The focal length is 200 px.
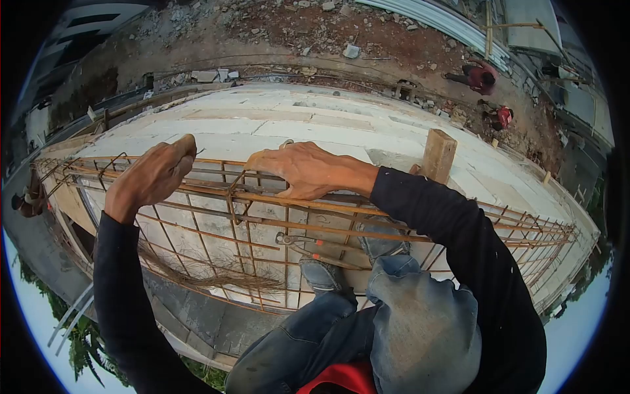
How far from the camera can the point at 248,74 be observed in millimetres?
3267

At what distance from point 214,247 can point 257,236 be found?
15.5 centimetres

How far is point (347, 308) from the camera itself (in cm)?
47.1

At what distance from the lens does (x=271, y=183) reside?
401 mm

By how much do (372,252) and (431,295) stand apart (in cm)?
26.0

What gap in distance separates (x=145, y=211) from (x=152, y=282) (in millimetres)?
1159

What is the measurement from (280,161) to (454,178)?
48.4 centimetres

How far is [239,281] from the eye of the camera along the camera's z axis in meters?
0.565

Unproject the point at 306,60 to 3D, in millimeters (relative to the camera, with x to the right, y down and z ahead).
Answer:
(-115, -2624, 3160)

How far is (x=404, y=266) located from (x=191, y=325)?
2442 millimetres

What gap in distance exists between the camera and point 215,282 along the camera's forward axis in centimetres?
58.5

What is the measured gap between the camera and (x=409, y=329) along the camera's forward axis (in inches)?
5.07

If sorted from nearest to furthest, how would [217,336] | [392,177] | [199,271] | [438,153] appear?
1. [392,177]
2. [438,153]
3. [199,271]
4. [217,336]

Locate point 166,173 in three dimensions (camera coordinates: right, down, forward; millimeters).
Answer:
(-167, -29, 185)

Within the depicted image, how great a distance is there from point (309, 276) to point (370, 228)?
0.705 ft

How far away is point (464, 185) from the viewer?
43.8 cm

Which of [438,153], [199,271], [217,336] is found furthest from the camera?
[217,336]

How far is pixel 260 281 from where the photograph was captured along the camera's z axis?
54.9cm

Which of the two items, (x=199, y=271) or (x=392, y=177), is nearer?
(x=392, y=177)

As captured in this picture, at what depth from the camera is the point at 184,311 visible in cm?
156.7

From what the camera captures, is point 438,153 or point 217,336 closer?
point 438,153

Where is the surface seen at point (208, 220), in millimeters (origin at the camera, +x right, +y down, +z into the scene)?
(-275, 55, 482)
